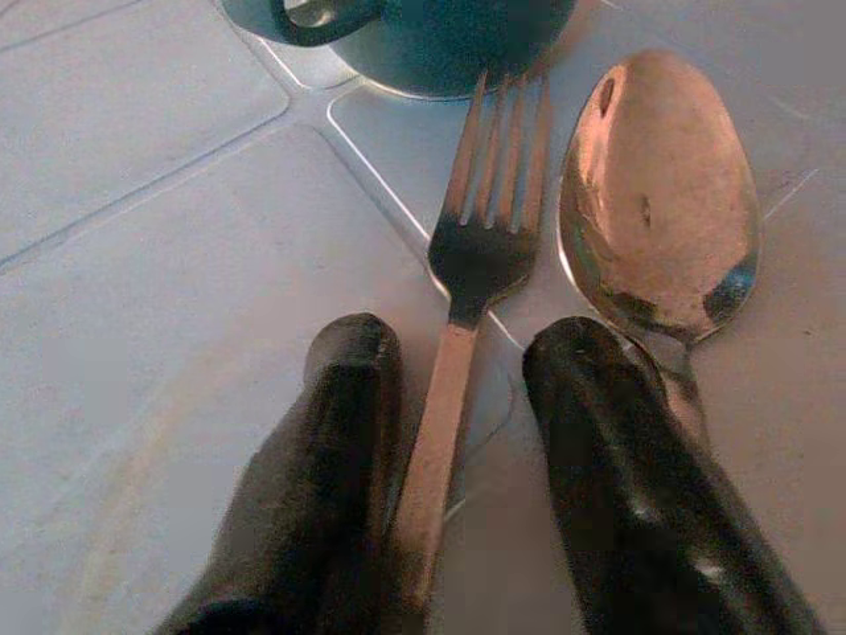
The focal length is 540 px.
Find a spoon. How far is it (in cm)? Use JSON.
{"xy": [661, 197], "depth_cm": 10.7}
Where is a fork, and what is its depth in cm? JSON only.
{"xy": [489, 197], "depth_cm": 12.1}
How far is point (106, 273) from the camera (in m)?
0.118
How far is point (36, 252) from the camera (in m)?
0.122
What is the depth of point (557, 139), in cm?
13.3
